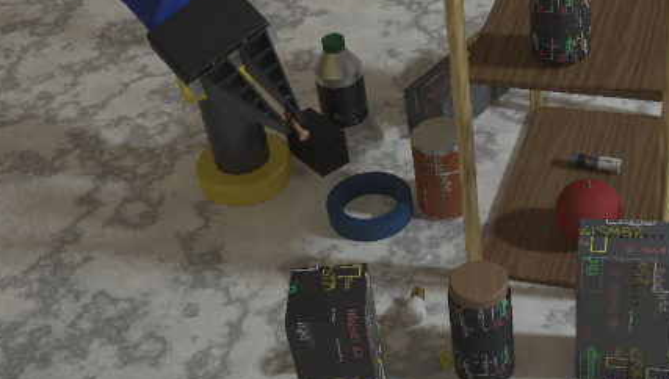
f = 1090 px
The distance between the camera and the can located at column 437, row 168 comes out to 1.3 metres.
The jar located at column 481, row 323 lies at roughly 1.1 metres from the camera.
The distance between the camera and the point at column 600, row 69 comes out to 1.1 metres.
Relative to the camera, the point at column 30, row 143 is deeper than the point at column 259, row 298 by 0.3 metres.
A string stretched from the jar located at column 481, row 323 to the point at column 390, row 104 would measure 0.6 metres.
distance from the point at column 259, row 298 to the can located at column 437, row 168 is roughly 0.3 metres
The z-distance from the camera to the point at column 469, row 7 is 1.7 metres.
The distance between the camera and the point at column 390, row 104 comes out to 1.6 metres.
